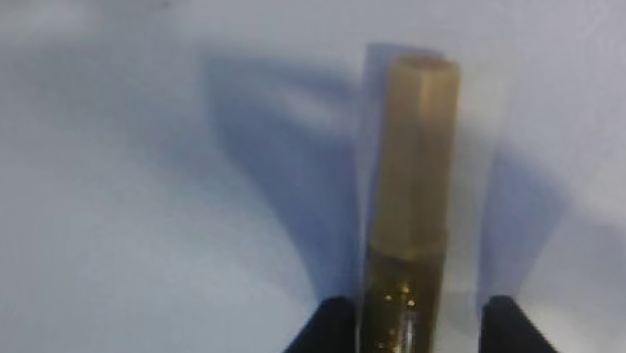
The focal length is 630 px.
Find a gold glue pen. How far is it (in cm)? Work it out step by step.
Location: (407, 238)
Opposite edges: (366, 277), (440, 285)
Span in the image = √((440 - 366)² + (285 - 277)²) = 74 px
Real span ≈ 1.3 cm
Depth = focal length · real span / span in the image = 630 · 1.3 / 74 = 11.1 cm
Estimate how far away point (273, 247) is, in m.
0.114
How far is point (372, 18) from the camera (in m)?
0.099
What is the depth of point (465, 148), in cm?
10.8
